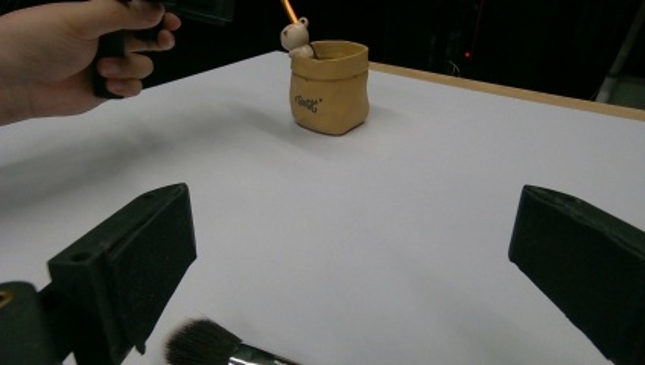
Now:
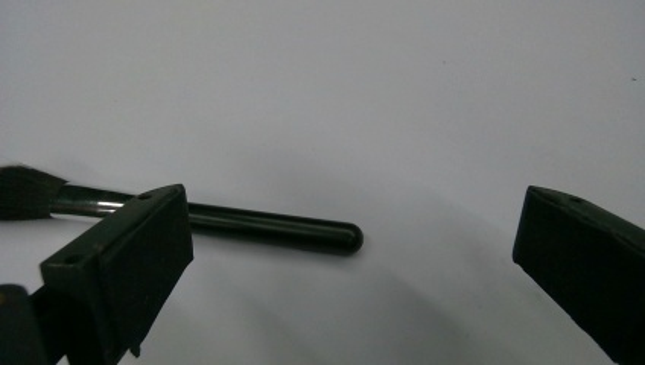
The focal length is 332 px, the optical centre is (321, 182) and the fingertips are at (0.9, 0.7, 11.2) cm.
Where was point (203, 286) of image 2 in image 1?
out of view
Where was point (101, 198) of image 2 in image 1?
[273, 362]
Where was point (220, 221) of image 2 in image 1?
out of view
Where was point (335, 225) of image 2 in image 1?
out of view
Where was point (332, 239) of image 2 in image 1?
out of view
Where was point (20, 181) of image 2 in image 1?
[208, 336]
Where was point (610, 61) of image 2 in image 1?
out of view
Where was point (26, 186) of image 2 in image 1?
[213, 341]
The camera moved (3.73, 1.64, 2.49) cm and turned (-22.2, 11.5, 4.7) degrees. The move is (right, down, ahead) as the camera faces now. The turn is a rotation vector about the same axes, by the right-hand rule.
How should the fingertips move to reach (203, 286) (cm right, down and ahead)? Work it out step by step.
Match in image 1: out of view, so can't triangulate
Estimated depth ≈ 11.9 cm
Right of the camera = (x - centre x) × depth / focal length = (203 - 321) × 11.9 / 332 = -4.2 cm
Down from the camera = (y - centre y) × depth / focal length = (286 - 182) × 11.9 / 332 = 3.7 cm
Offset = (right, down, depth) - fingertips = (-4.2, 3.7, 11.9) - (0.9, 0.7, 11.2) = (-5.1, 3.0, 0.7) cm
Would the fingertips close on that exact spot? no
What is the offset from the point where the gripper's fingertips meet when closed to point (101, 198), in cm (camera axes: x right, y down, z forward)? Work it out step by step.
Match in image 1: (273, 362)
Lens distortion: small
With the camera's turn undone = (273, 362) rotated by (22.2, -11.5, -4.7) degrees = (221, 228)
Shift in x = 221 - 101 = 120 px
Pixels from centre = 221 - 321 = -100 px
Depth = (focal length × move right - pixels from centre × move ahead) / shift = (332 × 3.73 - (-100) × 2.49) / 120 = (1238.36 - (-249)) / 120 = 1487.36 / 120 = 12.4 cm
Right of the camera = (x - centre x) × depth / focal length = (101 - 321) × 12.4 / 332 = -8.2 cm
Down from the camera = (y - centre y) × depth / focal length = (198 - 182) × 12.4 / 332 = 0.6 cm
Offset = (right, down, depth) - fingertips = (-8.2, 0.6, 12.4) - (0.9, 0.7, 11.2) = (-9.1, -0.1, 1.2) cm
Would the fingertips close on that exact spot? no
